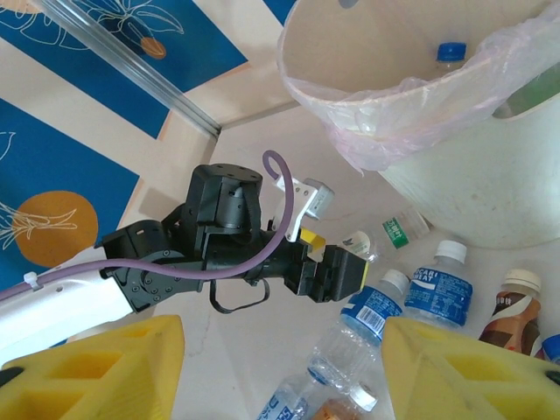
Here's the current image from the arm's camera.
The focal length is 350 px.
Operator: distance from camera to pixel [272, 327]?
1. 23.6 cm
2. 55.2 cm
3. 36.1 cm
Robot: 2
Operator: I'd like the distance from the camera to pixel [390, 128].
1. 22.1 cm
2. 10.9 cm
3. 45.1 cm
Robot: 1
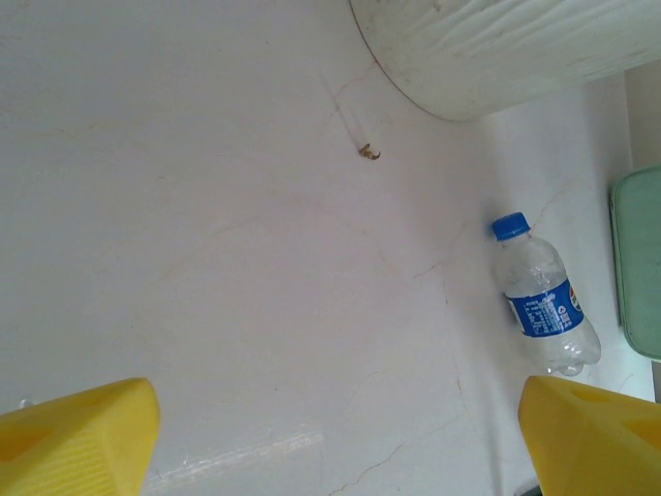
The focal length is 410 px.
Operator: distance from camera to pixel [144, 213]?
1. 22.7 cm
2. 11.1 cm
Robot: 1
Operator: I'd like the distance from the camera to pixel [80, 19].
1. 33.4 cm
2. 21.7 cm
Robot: 2
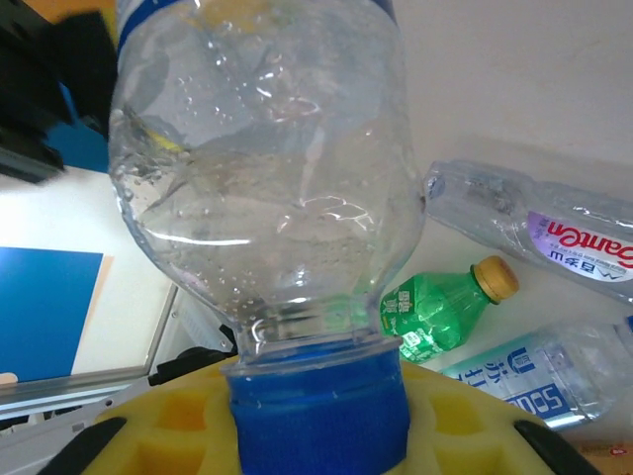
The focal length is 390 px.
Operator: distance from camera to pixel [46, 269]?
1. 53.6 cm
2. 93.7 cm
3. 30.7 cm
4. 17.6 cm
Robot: 1
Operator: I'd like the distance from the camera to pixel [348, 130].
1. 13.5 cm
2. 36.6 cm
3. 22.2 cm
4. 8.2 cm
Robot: 4
